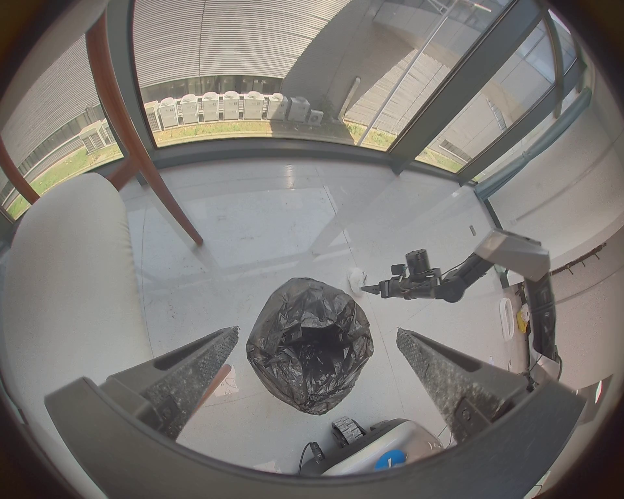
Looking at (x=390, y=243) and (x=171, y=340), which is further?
(x=390, y=243)

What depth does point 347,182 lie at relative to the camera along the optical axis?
81.3 cm

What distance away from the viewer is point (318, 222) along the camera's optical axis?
674mm

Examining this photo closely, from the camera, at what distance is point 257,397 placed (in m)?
0.396

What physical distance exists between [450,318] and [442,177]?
136.1 cm

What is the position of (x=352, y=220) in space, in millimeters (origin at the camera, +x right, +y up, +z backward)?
(180, 135, -738)

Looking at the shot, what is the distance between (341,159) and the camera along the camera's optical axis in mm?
866

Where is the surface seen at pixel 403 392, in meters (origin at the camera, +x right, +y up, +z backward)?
(0.388, -0.607, -0.533)

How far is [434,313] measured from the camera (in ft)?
2.386

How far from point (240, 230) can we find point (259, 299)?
0.245m

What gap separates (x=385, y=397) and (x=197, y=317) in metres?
0.750

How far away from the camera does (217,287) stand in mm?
473

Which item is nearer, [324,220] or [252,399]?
[252,399]

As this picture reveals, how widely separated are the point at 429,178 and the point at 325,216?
3.944 ft

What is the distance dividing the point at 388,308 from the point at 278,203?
61.7 cm

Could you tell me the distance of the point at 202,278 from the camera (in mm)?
466

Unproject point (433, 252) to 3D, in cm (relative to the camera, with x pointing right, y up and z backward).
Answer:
(71.8, -1.1, -87.4)

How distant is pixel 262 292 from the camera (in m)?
0.516

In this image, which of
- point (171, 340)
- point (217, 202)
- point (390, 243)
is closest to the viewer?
point (171, 340)

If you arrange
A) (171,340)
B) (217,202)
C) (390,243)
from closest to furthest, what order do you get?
(171,340)
(217,202)
(390,243)

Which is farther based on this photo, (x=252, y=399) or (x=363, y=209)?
(x=363, y=209)

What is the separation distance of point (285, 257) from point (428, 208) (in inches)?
41.76

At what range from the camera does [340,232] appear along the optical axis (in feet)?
2.268
